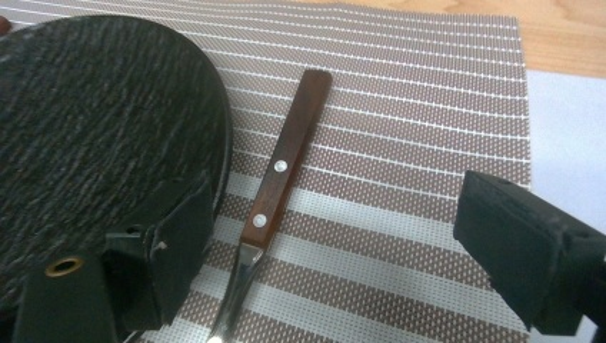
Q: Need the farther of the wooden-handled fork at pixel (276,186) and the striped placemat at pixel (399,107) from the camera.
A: striped placemat
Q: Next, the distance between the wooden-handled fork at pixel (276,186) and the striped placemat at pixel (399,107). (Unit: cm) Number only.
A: 7.7
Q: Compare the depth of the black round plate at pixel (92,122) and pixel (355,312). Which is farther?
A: black round plate at pixel (92,122)
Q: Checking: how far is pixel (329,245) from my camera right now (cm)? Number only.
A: 13.4
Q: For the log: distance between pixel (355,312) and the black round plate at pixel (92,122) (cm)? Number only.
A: 16.4
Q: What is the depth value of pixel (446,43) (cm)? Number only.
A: 18.5
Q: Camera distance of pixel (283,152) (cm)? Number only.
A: 14.9
